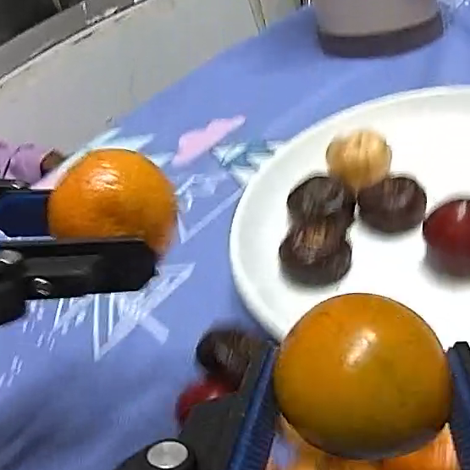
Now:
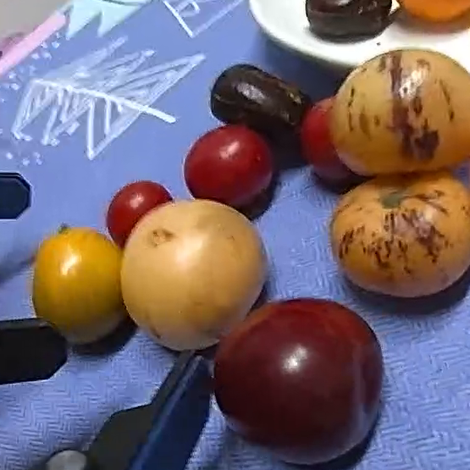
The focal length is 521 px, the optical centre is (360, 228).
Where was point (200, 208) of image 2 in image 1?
hidden
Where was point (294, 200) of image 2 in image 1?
hidden
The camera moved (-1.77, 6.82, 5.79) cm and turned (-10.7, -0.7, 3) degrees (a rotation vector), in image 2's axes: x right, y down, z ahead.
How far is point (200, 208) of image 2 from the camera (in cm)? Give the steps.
Match in image 1: hidden, so can't triangulate
Estimated depth ≈ 14.4 cm
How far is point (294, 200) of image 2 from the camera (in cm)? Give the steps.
Match in image 1: hidden, so can't triangulate
Estimated depth ≈ 18.6 cm
